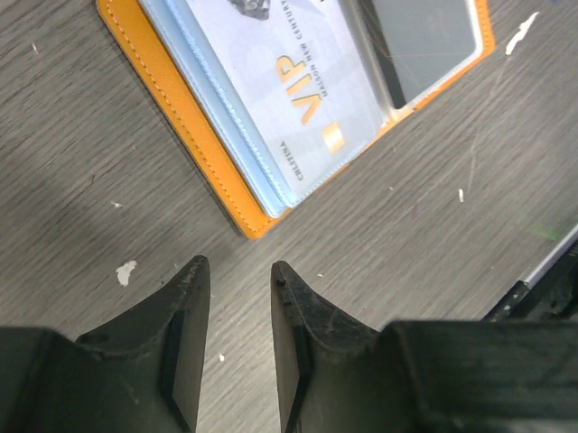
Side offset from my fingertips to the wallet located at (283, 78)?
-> right: 17 mm
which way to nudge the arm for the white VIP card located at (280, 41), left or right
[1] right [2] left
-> [1] right
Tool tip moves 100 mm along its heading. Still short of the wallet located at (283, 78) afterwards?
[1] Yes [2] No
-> [2] No
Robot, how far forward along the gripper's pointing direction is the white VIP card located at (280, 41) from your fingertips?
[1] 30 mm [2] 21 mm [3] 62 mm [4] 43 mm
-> [3] 62 mm
